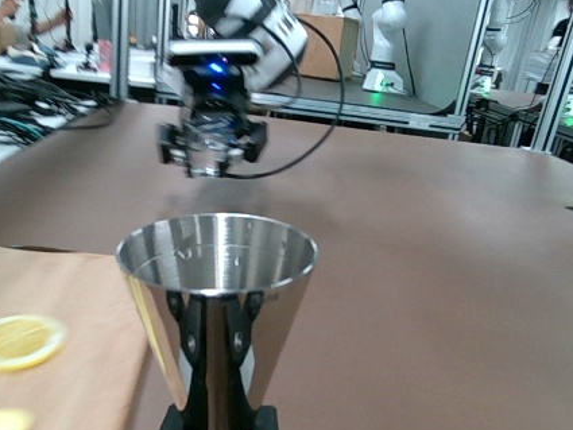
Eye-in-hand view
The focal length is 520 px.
Operator: Okay, how far behind pixel column 523, row 375 does pixel column 18, row 219 sit in metres? Roughly is fine.
Robot: The gap is 0.14 m.
Operator: Pixel column 456, row 127 or the jigger at column 216, row 301: which one is nearer the camera?
Robot: The jigger at column 216, row 301 is the nearer one.
Operator: Estimate how far from the lens pixel column 450, row 165 is. In metres, please. Roughly is fine.
Robot: 1.18 m or so.
